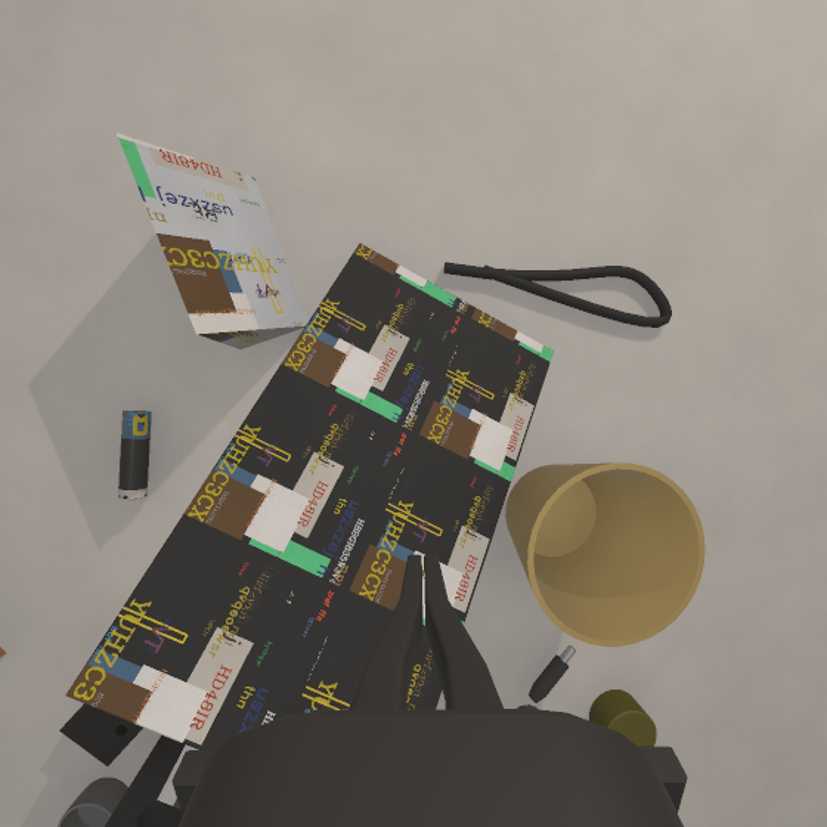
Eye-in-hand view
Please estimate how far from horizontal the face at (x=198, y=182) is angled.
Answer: 56 deg
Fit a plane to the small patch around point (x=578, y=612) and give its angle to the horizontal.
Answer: 80 deg
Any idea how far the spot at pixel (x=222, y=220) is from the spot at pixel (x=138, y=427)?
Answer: 12.4cm
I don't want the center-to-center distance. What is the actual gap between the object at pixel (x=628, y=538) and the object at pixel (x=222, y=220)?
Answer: 16.1cm
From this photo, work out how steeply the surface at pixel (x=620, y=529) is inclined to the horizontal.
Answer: 80 deg
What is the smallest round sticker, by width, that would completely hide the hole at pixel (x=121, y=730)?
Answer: 0.6cm
